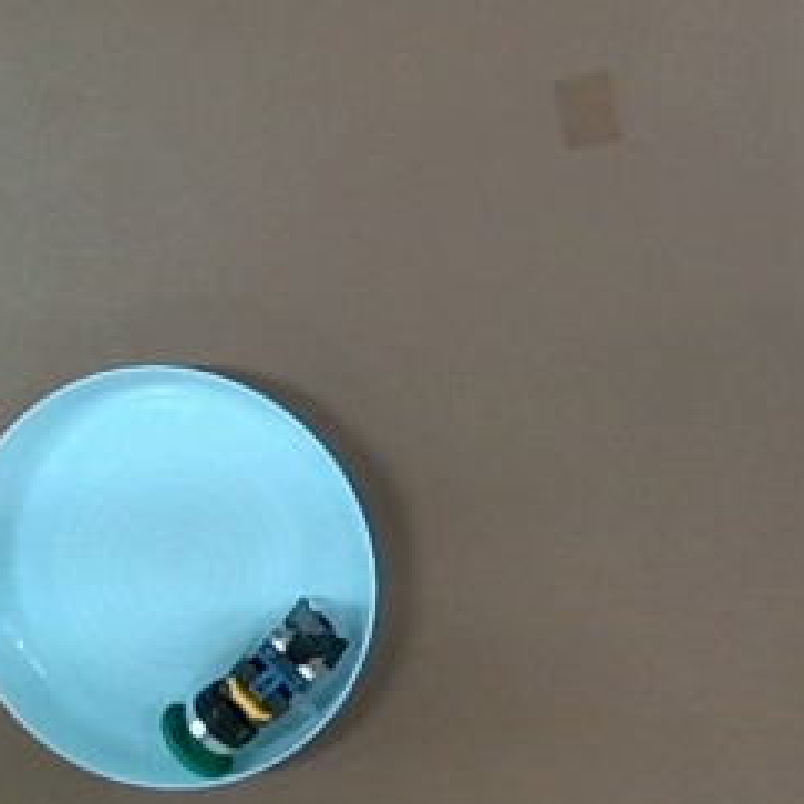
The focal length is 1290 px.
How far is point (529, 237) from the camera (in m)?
0.54
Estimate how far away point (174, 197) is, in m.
0.55
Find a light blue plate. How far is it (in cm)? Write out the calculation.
Position in the image: (151, 513)
Edges: (166, 367), (166, 785)
Size in the image = 785 - 367 = 418 px
Actual size ~ 18.2 cm
Distance from the camera = focal length * actual size / size in the image = 1290 * 18.2 / 418 = 56.2 cm
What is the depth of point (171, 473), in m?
0.56
